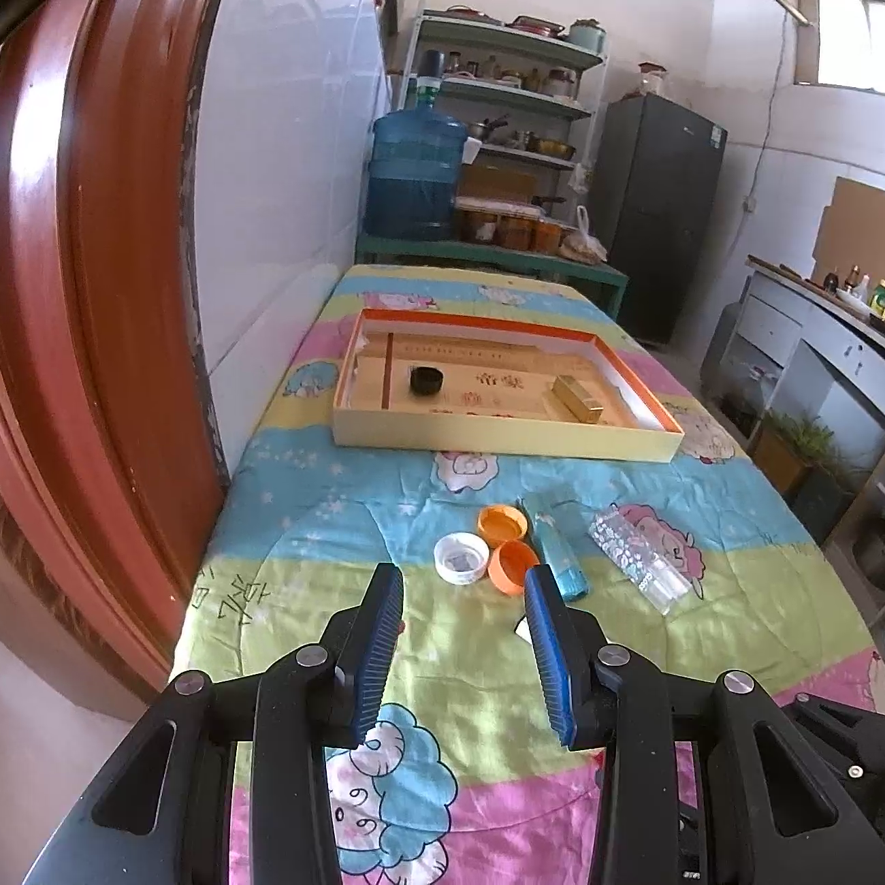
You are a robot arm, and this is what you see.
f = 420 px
- If pixel size alone were used to judge real size, would that method overestimate or underestimate the black cap near (x=426, y=380) relative to the white cap near (x=459, y=557)?
- underestimate
- Would cropping away the right half of this picture keep the part of the gold box near (x=577, y=399) in view?
- no
- Using clock directions with 12 straight ahead, is the gold box near (x=577, y=399) nearer 9 o'clock or 3 o'clock for someone behind the camera facing the same way?
- 3 o'clock
